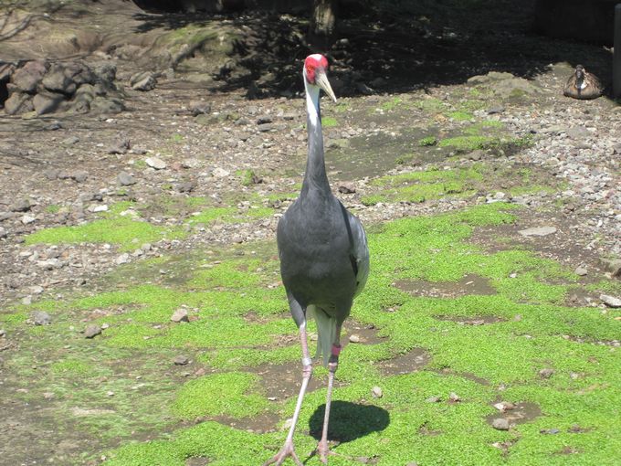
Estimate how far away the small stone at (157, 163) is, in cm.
1500.0
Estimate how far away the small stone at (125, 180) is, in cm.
1423.4
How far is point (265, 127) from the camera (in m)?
17.062
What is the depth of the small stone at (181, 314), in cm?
1002.3
